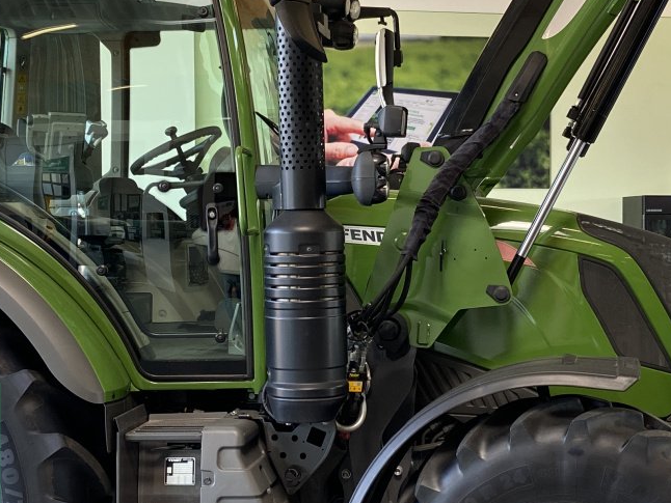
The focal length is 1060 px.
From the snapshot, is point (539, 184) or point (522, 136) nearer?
point (522, 136)

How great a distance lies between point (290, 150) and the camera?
2.75 m

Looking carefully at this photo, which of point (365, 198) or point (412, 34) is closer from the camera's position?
point (365, 198)

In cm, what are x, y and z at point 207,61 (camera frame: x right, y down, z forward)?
(-37, -56, 310)

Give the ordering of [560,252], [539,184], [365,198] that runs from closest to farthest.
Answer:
[365,198], [560,252], [539,184]

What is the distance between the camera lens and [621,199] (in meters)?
10.0

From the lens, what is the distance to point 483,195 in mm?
3213

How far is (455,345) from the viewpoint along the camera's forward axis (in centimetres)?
318

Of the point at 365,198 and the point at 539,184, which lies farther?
the point at 539,184

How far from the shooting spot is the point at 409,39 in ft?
31.4

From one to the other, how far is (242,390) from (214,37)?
1.04 metres

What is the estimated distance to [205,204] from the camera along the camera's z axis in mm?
3117

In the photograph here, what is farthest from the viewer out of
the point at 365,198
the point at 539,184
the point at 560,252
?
the point at 539,184

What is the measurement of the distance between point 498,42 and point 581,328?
0.89 meters

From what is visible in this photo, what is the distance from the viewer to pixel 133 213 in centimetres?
313

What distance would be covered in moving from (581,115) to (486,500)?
3.70 feet

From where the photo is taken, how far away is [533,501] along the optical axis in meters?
2.63

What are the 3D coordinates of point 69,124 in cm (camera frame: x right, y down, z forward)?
(-79, -38, 315)

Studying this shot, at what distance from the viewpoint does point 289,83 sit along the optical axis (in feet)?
8.84

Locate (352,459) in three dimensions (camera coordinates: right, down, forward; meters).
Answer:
(0.05, 0.63, 3.18)

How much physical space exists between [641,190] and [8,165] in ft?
25.7

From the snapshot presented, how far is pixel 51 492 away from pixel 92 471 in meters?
0.12

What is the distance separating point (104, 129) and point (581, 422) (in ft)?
5.23
